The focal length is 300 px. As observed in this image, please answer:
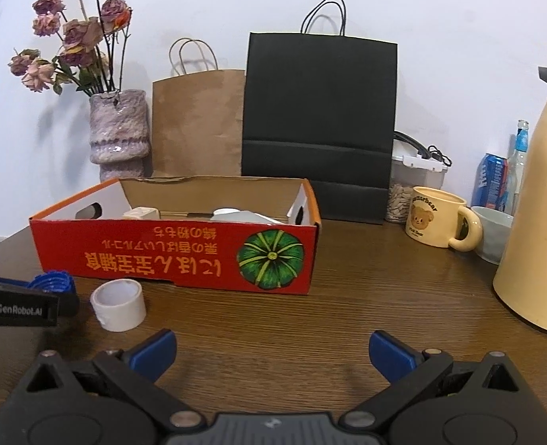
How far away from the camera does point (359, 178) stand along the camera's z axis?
49.6cm

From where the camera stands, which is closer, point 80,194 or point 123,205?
point 80,194

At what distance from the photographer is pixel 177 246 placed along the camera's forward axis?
0.878 ft

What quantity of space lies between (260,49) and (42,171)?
0.747 metres

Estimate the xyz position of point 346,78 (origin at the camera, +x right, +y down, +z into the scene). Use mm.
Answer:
(122, -248, 450)

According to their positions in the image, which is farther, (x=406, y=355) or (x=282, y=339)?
(x=282, y=339)

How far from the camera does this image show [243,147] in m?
0.509

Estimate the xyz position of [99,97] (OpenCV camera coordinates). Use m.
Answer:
(-0.346, -0.265, 0.486)

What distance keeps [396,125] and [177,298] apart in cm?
54.3

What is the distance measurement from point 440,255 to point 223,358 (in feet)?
1.162

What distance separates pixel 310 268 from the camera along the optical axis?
271 mm

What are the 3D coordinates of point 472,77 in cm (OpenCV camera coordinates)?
(44.4, -34.8, 50.0)

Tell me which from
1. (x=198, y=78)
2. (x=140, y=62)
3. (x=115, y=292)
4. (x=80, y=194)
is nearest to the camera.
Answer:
(x=115, y=292)

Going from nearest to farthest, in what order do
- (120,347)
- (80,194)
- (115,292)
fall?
(120,347) < (115,292) < (80,194)

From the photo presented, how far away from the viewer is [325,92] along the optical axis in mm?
465

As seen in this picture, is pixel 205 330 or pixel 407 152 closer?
pixel 205 330

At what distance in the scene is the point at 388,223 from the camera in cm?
52.3

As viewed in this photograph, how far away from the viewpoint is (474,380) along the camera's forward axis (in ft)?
0.193

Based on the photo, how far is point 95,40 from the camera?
40.3 centimetres

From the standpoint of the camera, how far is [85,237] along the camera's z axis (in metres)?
0.269

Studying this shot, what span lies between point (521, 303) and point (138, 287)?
0.397 meters

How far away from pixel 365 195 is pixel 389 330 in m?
0.311

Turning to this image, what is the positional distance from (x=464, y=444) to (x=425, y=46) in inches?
27.52
